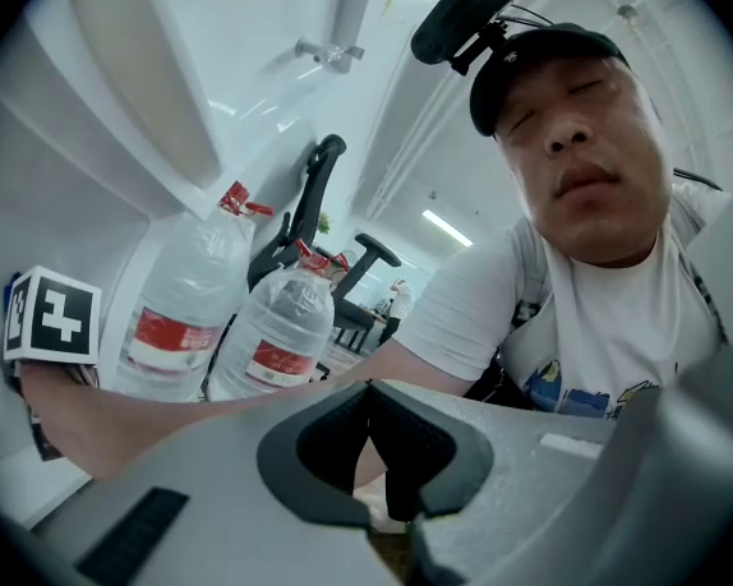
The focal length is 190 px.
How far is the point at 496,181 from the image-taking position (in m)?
2.590

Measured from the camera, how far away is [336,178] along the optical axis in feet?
5.744

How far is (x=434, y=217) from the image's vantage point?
12.337ft

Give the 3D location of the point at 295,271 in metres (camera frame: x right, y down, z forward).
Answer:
(-0.193, -0.058, 0.502)

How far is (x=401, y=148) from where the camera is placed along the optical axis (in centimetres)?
241.5

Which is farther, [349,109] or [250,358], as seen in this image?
[349,109]

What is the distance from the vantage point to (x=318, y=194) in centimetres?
73.7

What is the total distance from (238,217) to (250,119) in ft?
0.741

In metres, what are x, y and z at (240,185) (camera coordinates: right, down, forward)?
(-0.270, -0.224, 0.330)

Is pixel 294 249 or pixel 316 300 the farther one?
pixel 294 249

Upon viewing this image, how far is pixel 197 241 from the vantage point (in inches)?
9.43

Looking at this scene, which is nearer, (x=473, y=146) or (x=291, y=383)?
(x=291, y=383)

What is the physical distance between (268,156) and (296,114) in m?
0.567

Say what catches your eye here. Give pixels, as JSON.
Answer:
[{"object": "person", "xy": [453, 335]}]

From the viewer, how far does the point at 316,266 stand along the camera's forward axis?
0.573 metres

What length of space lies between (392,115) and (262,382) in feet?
10.143

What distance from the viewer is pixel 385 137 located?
237.0cm

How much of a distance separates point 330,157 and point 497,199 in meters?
3.572
